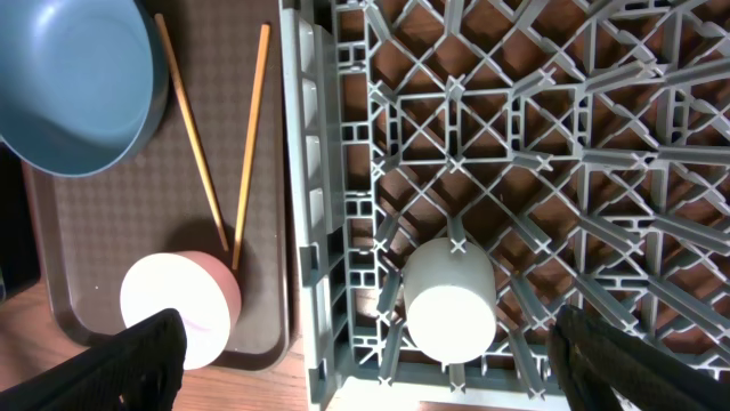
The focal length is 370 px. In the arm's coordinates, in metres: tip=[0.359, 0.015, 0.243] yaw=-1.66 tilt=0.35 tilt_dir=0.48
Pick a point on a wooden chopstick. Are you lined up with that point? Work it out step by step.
Wooden chopstick: at (178, 85)
Where the gripper would land: (415, 205)
Gap right in the image ≈ -0.234 m
Gap up in the image ≈ 0.112 m
Image right, in the arm's axes = (cos(yaw), sin(yaw)) = (cos(-1.66), sin(-1.66)) = (-0.089, -0.996)
Image up, in the arm's axes = (-sin(yaw), cos(yaw)) = (0.996, -0.089)
Move = gap right * image right + gap up * image up = -0.234 * (-0.089, -0.996) + 0.112 * (0.996, -0.089) = (0.132, 0.223) m
Goal = tip + move = (0.359, 0.015) + (0.132, 0.223) = (0.491, 0.238) m
Distance to move = sqrt(0.132^2 + 0.223^2) = 0.259 m
Lined up (within 0.02 m)? 0.259 >= 0.02, so no
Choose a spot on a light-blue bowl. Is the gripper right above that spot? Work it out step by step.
Light-blue bowl: at (84, 74)
Where the gripper would land: (415, 205)
Gap right in the image ≈ -0.346 m
Gap up in the image ≈ 0.126 m
Image right, in the arm's axes = (cos(yaw), sin(yaw)) = (cos(-1.66), sin(-1.66)) = (-0.089, -0.996)
Image up, in the arm's axes = (-sin(yaw), cos(yaw)) = (0.996, -0.089)
Move = gap right * image right + gap up * image up = -0.346 * (-0.089, -0.996) + 0.126 * (0.996, -0.089) = (0.156, 0.333) m
Goal = tip + move = (0.359, 0.015) + (0.156, 0.333) = (0.515, 0.348) m
Distance to move = sqrt(0.156^2 + 0.333^2) = 0.368 m
Lined up (within 0.02 m)? 0.368 >= 0.02, so no
